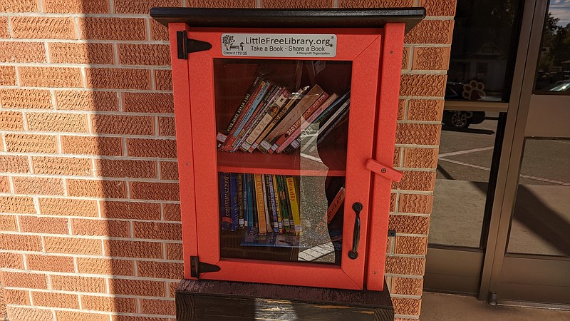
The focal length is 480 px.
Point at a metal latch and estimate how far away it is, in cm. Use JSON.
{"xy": [383, 170], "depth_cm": 104.4}
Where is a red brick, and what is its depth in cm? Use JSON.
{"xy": [112, 28], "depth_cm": 139.0}
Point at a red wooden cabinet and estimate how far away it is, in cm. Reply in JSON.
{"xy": [298, 135], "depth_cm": 116.6}
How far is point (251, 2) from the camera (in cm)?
133.8
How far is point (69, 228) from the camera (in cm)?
153.9
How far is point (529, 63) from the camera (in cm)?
180.6
